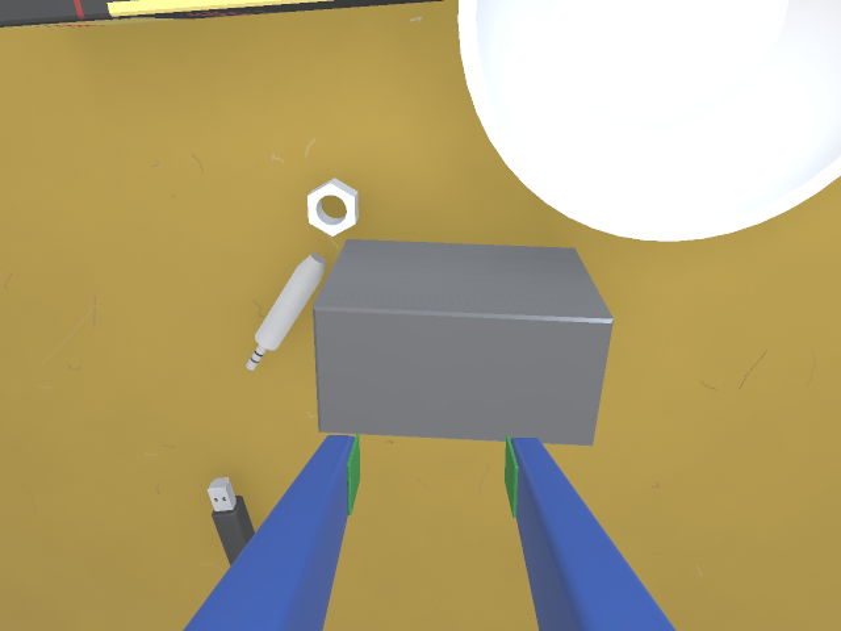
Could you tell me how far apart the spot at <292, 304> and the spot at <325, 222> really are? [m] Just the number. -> 0.033
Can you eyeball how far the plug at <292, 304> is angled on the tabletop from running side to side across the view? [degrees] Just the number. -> 56
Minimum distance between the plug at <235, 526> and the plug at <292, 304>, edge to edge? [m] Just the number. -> 0.056
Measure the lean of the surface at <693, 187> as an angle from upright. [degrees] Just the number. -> 40
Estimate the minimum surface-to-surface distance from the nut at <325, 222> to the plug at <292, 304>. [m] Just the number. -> 0.011
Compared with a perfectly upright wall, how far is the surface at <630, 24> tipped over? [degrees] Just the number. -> 90
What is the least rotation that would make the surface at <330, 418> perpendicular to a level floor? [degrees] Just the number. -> 90
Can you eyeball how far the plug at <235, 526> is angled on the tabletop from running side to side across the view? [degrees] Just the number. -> 81
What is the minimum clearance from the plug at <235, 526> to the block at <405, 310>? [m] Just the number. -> 0.084
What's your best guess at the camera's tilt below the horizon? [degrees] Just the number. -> 66
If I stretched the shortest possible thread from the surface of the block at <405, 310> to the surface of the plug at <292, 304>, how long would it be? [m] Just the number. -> 0.007
